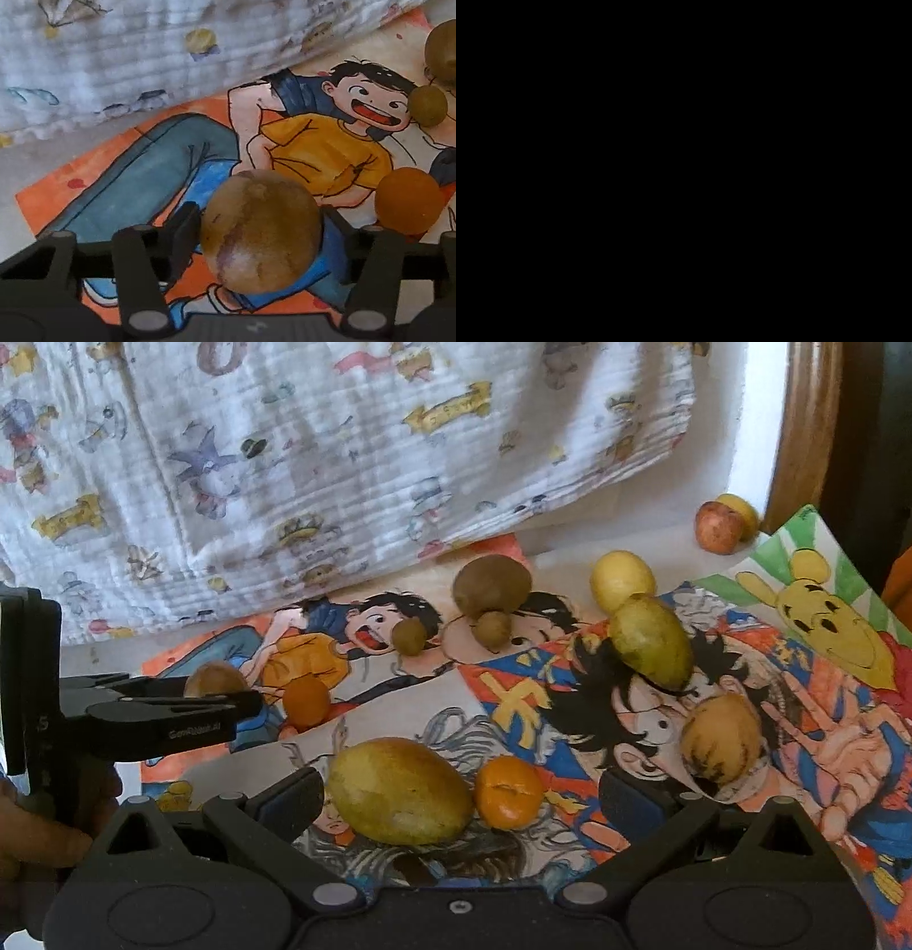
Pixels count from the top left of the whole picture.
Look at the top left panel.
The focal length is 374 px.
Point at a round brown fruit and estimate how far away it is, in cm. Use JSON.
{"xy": [262, 233], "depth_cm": 12.1}
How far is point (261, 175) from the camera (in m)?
0.14
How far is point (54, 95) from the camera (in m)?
0.14
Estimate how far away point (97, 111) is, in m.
0.16
